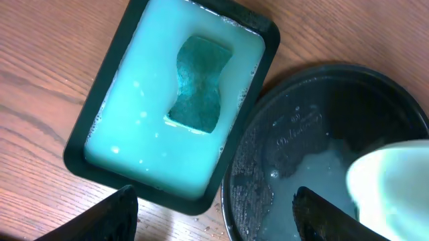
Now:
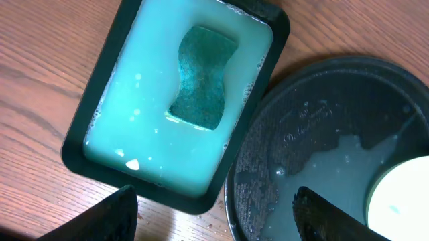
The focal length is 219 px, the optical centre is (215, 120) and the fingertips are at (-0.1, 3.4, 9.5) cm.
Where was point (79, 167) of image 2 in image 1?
[80, 169]
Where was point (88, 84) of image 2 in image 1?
[91, 90]
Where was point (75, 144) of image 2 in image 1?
[76, 147]
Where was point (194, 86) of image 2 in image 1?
[191, 91]
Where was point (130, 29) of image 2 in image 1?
[131, 38]
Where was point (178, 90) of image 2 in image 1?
[176, 96]
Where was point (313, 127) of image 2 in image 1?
[304, 131]
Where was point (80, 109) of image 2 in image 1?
[82, 114]
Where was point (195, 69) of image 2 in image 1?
[192, 76]
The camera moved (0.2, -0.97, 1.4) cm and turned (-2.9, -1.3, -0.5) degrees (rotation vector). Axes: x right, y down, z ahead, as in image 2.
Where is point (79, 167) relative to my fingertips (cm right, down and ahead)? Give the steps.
In image 1: (80, 169)
Lens distortion: small
Without the rotation = (80, 169) rotated by (2.9, 1.3, 0.5) degrees = (88, 156)
Parallax in y = 156 − 167 = -11 px
Pixels from centre = 156 − 120 = 36 px
Depth = (focal length × move down − pixels from centre × move ahead) / parallax = (219 × (-0.97) − 36 × 1.4) / (-11) = (-212.43 − 50.4) / (-11) = -262.83 / (-11) = 23.9 cm
Right of the camera ≈ -15.1 cm
Down from the camera ≈ 5.1 cm
Offset = (right, down, depth) − fingertips = (-15.1, 5.1, 23.9) − (-0.1, 3.4, 9.5) = (-15.0, 1.7, 14.4) cm
Between the fingers? no
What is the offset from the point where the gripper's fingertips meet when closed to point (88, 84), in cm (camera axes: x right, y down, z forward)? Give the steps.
In image 1: (91, 90)
Lens distortion: small
Without the rotation = (91, 90) rotated by (2.9, 1.3, 0.5) degrees = (97, 78)
Parallax in x = 97 − 88 = 9 px, too small to triangulate
Depth by eye ≈ 26.3 cm
Right of the camera ≈ -15.5 cm
Down from the camera ≈ -4.5 cm
Offset = (right, down, depth) − fingertips = (-15.5, -4.5, 26.3) − (-0.1, 3.4, 9.5) = (-15.4, -7.9, 16.8) cm
Between the fingers? no
